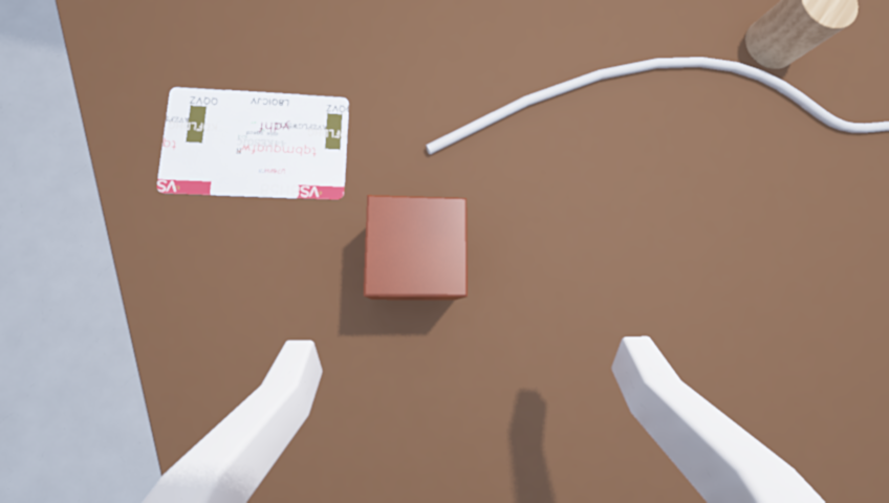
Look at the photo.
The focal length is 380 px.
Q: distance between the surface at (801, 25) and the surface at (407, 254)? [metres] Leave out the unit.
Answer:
0.239
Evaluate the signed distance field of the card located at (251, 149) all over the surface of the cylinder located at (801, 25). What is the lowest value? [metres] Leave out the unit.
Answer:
0.235
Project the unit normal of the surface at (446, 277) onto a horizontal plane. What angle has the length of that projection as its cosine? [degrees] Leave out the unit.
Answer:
90
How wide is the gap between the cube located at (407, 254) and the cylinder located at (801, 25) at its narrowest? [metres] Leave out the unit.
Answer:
0.206
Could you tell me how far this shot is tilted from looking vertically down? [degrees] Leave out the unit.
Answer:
11
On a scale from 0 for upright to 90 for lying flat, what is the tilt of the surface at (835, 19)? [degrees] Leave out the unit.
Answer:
90
